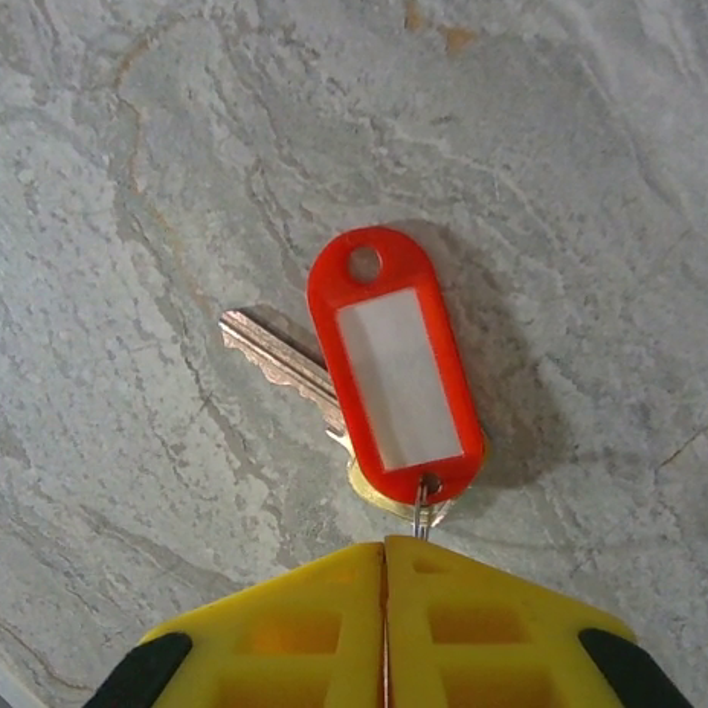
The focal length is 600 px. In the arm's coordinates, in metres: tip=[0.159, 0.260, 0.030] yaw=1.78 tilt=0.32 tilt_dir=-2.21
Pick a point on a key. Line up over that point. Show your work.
Key: pixel (290, 365)
Going straight down, the gripper lands at: (403, 518)
Gap right in the image ≈ -0.021 m
Gap up in the image ≈ 0.028 m
Image right, in the arm's axes = (cos(yaw), sin(yaw)) = (cos(1.78), sin(1.78)) = (-0.208, 0.978)
Image up, in the arm's axes = (-sin(yaw), cos(yaw)) = (-0.978, -0.208)
Move = gap right × image right + gap up × image up = -0.021 × (-0.208, 0.978) + 0.028 × (-0.978, -0.208) = (-0.023, -0.026) m
Target = tip + move = (0.159, 0.260) + (-0.023, -0.026) = (0.136, 0.234) m
Distance to move = √((-0.023)² + (-0.026)²) = 0.035 m
Lined up before the move (within 0.02 m)? 0.035 ≥ 0.02, so no
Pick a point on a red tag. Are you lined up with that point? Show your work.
Red tag: pixel (379, 318)
Going straight down, the gripper lands at: (403, 518)
Gap right in the image ≈ -0.003 m
Gap up in the image ≈ 0.037 m
Image right, in the arm's axes = (cos(yaw), sin(yaw)) = (cos(1.78), sin(1.78)) = (-0.208, 0.978)
Image up, in the arm's axes = (-sin(yaw), cos(yaw)) = (-0.978, -0.208)
Move = gap right × image right + gap up × image up = -0.003 × (-0.208, 0.978) + 0.037 × (-0.978, -0.208) = (-0.036, -0.011) m
Target = tip + move = (0.159, 0.260) + (-0.036, -0.011) = (0.123, 0.249) m
Distance to move = √((-0.036)² + (-0.011)²) = 0.038 m
Lined up (within 0.02 m)? 0.038 ≥ 0.02, so no
